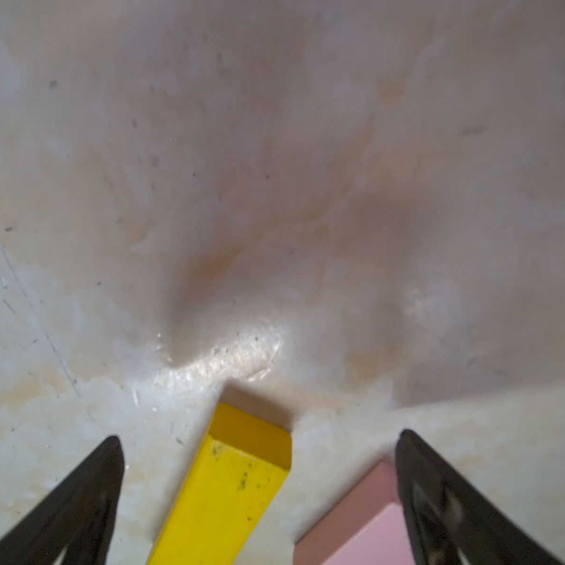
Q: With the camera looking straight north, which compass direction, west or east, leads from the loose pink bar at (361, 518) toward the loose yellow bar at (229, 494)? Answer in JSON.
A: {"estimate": "west"}
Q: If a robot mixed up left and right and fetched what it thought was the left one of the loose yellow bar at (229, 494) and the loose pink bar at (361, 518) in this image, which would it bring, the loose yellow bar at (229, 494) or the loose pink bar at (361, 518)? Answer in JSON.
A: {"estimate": "the loose pink bar"}
